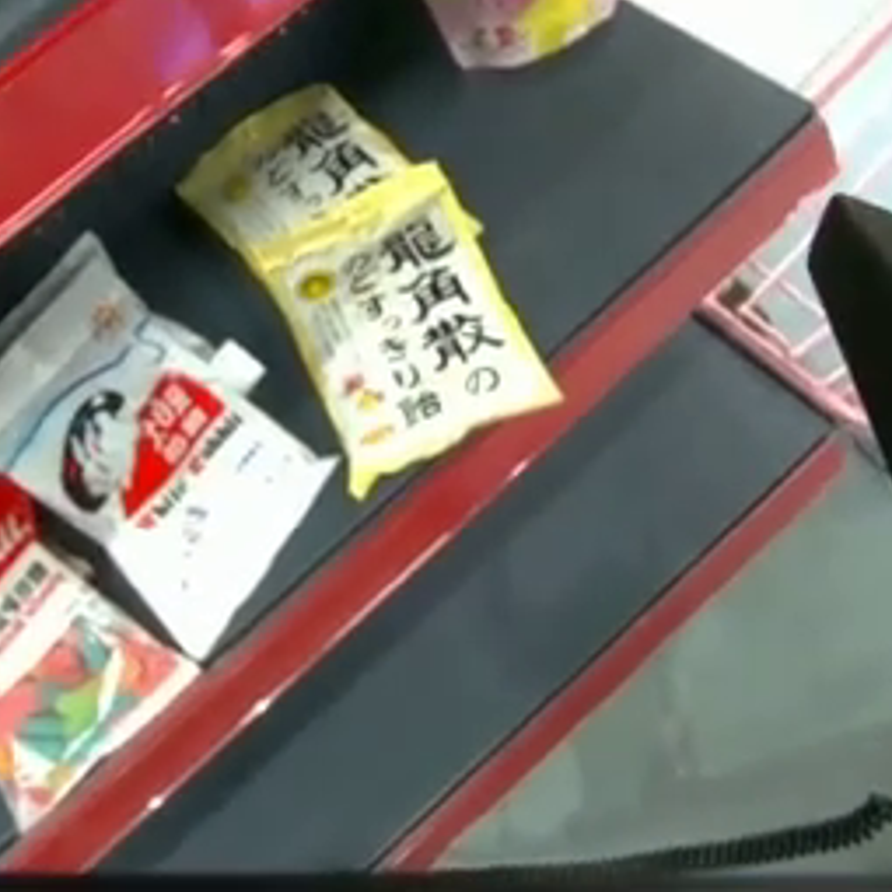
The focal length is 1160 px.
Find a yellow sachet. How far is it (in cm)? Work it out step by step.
Position in the image: (421, 362)
Edges: (310, 370), (495, 278)
Size in the image = √((495 - 310)² + (370 - 278)²) = 207 px
Real size ≈ 12.4 cm
Depth = focal length · real size / size in the image = 1160 · 12.4 / 207 = 69.5 cm
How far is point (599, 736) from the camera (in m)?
1.041
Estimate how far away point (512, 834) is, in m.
1.019
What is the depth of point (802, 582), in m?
1.064
